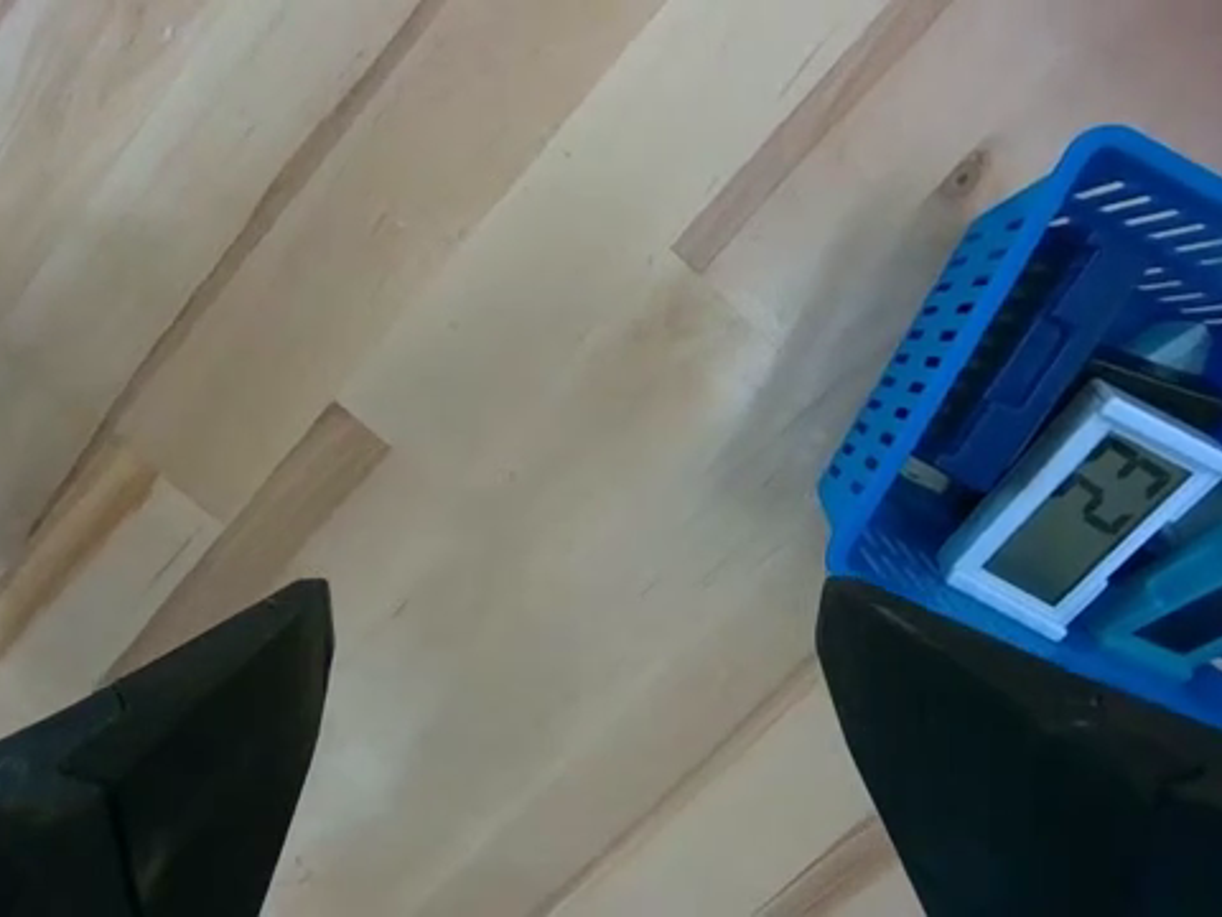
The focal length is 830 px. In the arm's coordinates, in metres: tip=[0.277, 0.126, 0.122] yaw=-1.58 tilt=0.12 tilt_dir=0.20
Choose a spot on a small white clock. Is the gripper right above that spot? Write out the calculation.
Small white clock: at (1083, 500)
Going straight down, the gripper lands at: (554, 425)
Gap right in the image ≈ 0.133 m
Gap up in the image ≈ -0.012 m
Image right, in the arm's axes = (cos(yaw), sin(yaw)) = (cos(-1.58), sin(-1.58)) = (-0.009, -1.000)
Image up, in the arm's axes = (-sin(yaw), cos(yaw)) = (1.000, -0.009)
Move = gap right · image right + gap up · image up = 0.133 · (-0.009, -1.000) + (-0.012) · (1.000, -0.009) = (-0.013, -0.133) m
New position = tip + move = (0.277, 0.126) + (-0.013, -0.133) = (0.264, -0.007) m
Distance to move = √((-0.013)² + (-0.133)²) = 0.134 m
Lined up (within 0.02 m)? 0.134 ≥ 0.02, so no
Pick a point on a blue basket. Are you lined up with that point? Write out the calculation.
Blue basket: at (943, 383)
Going straight down, the gripper lands at: (554, 425)
Gap right in the image ≈ 0.085 m
Gap up in the image ≈ 0.020 m
Image right, in the arm's axes = (cos(yaw), sin(yaw)) = (cos(-1.58), sin(-1.58)) = (-0.009, -1.000)
Image up, in the arm's axes = (-sin(yaw), cos(yaw)) = (1.000, -0.009)
Move = gap right · image right + gap up · image up = 0.085 · (-0.009, -1.000) + 0.020 · (1.000, -0.009) = (0.019, -0.085) m
New position = tip + move = (0.277, 0.126) + (0.019, -0.085) = (0.296, 0.041) m
Distance to move = √(0.019² + (-0.085)²) = 0.087 m
Lined up (within 0.02 m)? 0.087 ≥ 0.02, so no
